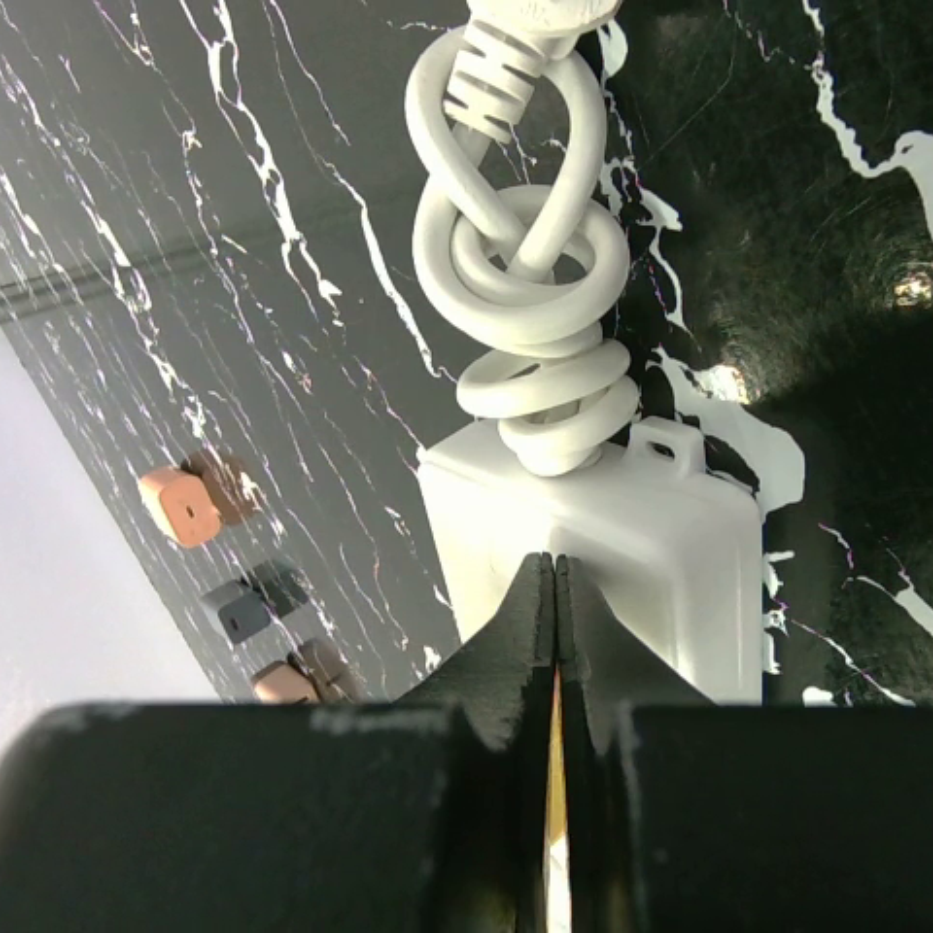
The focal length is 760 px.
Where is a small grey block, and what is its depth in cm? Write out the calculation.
Location: (236, 607)
Opposite edges: (223, 586), (252, 637)
Apparent size = sqrt((252 - 223)^2 + (637 - 586)^2) = 59 px
Actual size: about 3.8 cm
Distance = focal length * actual size / apparent size = 760 * 3.8 / 59 = 48.9 cm
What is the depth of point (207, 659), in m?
0.78
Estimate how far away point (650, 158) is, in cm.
13.2
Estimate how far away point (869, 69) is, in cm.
10.1
